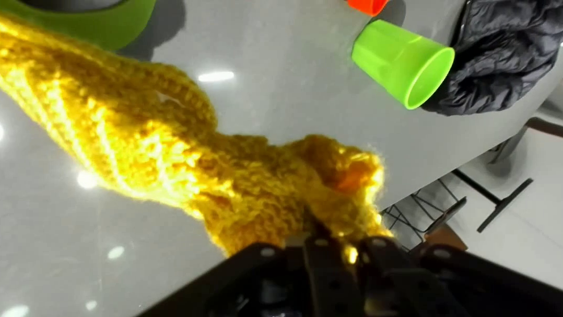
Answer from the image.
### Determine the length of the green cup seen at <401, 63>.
Taking its longest dimension, the green cup seen at <401, 63> measures about 12.7 cm.

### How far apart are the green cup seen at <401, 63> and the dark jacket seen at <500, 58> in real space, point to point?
A string stretched from the green cup seen at <401, 63> to the dark jacket seen at <500, 58> would measure 39.0 cm.

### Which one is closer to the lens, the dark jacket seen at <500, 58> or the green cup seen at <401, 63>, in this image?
Of the green cup seen at <401, 63> and the dark jacket seen at <500, 58>, the one nearer the lens is the green cup.

